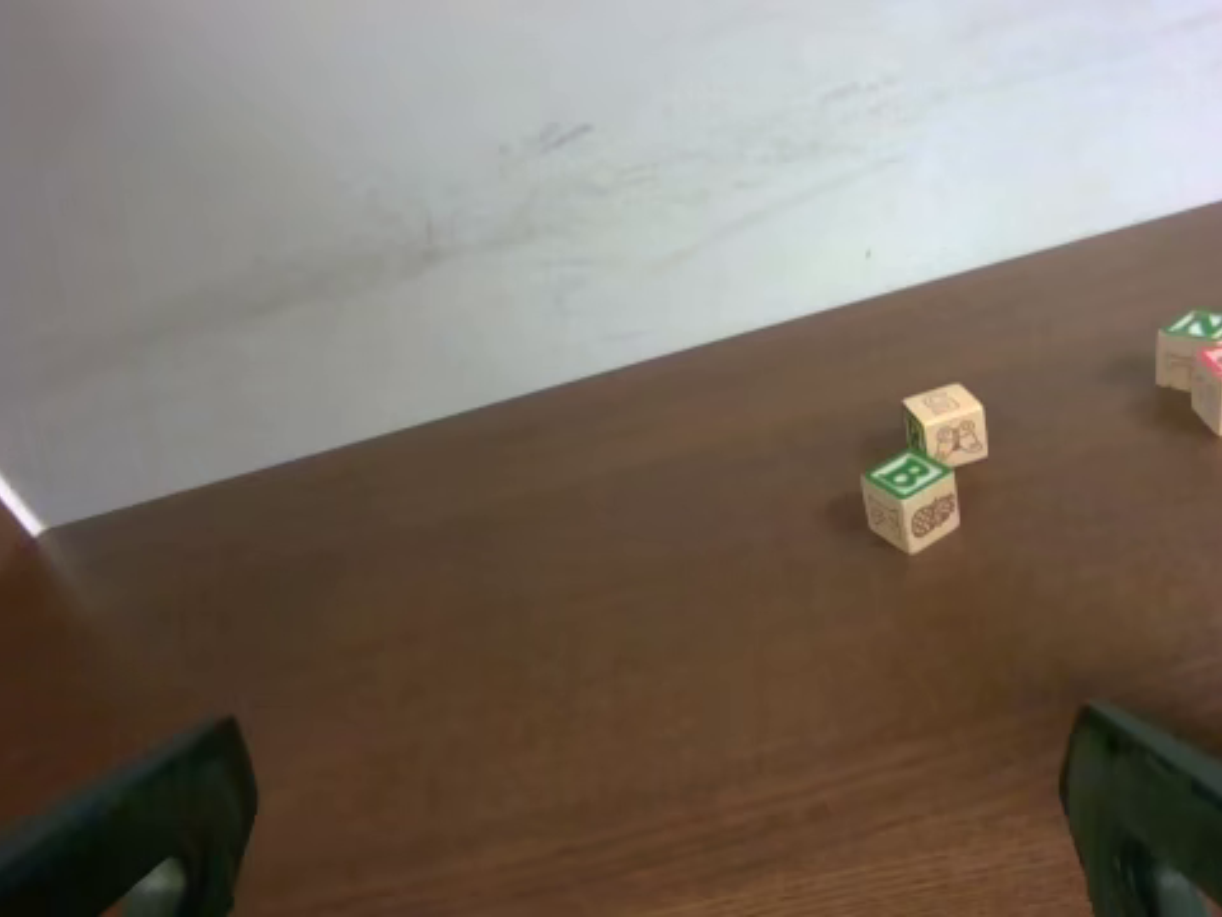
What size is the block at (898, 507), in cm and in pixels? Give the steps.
True size ≈ 4.3 cm
Opposite edges: (868, 525), (953, 478)
Apparent size = √((953 - 868)² + (525 - 478)²) = 97 px
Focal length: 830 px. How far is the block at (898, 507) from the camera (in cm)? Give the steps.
Distance from the camera = focal length · true size / apparent size = 830 · 4.3 / 97 = 36.8 cm
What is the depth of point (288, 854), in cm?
31.8
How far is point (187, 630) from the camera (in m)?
0.48
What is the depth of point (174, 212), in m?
0.56
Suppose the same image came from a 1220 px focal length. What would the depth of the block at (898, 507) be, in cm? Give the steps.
Distance from the camera = focal length · true size / apparent size = 1220 · 4.3 / 97 = 54.1 cm
